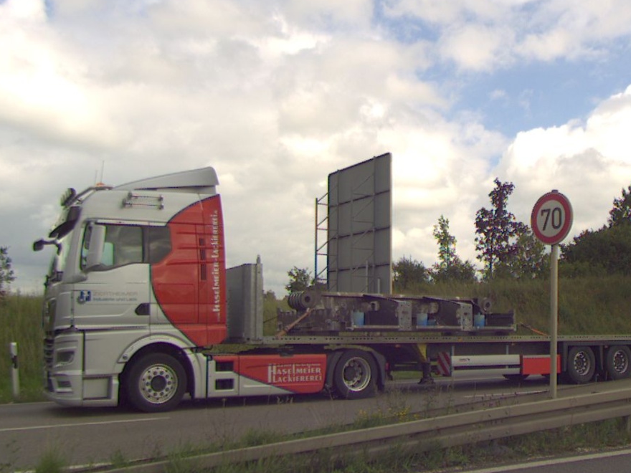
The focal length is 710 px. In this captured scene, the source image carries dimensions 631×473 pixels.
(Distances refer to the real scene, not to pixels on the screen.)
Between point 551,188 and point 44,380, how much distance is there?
12.7 m

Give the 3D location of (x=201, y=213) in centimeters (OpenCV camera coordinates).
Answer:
(-187, -34, 1209)

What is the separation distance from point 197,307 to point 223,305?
433mm

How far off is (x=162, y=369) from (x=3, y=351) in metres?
7.50

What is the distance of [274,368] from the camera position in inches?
483

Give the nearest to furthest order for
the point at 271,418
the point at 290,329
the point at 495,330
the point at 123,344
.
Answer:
the point at 271,418
the point at 123,344
the point at 290,329
the point at 495,330

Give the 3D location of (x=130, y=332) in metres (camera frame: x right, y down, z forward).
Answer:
(-2.85, 1.45, 11.28)

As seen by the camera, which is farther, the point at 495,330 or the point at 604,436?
the point at 495,330

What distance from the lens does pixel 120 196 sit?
11.8 m

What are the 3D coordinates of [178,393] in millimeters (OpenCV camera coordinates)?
(-2168, 2433, 11482)

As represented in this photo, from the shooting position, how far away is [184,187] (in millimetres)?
12539

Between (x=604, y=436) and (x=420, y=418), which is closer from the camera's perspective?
(x=420, y=418)

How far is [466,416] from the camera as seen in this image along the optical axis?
6999 mm

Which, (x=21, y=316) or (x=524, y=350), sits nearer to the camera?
(x=524, y=350)

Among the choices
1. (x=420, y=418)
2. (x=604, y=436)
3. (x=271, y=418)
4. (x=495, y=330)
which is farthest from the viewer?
(x=495, y=330)

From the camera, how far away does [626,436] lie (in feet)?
24.9

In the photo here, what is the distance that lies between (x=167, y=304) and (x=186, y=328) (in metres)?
0.48

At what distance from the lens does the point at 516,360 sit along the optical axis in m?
15.8

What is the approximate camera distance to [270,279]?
42.2ft

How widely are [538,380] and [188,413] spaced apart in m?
8.15

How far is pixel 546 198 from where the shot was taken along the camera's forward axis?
8206 millimetres

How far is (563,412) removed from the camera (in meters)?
7.53

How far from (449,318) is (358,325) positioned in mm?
2109
